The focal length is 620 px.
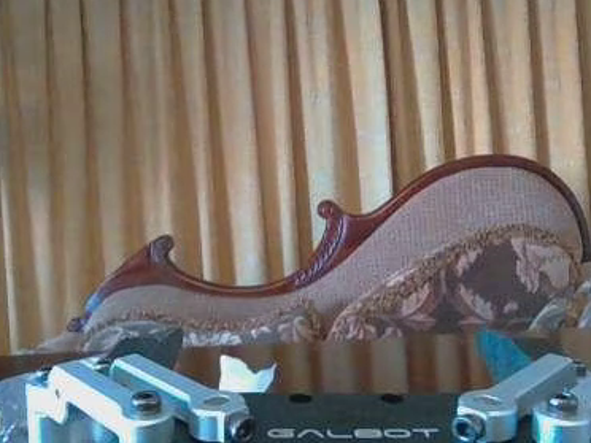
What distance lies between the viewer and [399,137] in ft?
8.267

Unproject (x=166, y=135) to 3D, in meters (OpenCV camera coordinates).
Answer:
(-0.543, -0.363, 2.613)

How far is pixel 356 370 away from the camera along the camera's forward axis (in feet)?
2.288

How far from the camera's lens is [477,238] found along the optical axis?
5.707 ft

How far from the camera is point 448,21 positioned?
250.7 cm

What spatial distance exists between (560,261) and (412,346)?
108.4 centimetres

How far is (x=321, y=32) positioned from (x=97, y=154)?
1.077 metres

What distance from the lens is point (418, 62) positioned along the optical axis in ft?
8.256

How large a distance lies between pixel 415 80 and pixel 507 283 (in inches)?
44.21

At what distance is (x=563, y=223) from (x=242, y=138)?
1.291 meters

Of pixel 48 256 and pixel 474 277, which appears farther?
pixel 48 256

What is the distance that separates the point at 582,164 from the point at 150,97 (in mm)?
1795

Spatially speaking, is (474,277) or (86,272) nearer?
(474,277)

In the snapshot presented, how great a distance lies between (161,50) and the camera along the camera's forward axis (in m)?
2.597

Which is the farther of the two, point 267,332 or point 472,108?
point 472,108

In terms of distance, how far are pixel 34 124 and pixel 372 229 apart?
158.1cm

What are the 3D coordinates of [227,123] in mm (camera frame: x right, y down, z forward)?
(-279, -412, 2583)

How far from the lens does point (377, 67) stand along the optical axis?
2.478 metres

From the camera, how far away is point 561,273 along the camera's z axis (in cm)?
168.8

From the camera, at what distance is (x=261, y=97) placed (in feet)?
8.408

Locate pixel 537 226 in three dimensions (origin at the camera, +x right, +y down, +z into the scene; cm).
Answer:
(73.7, 1.4, 188.1)
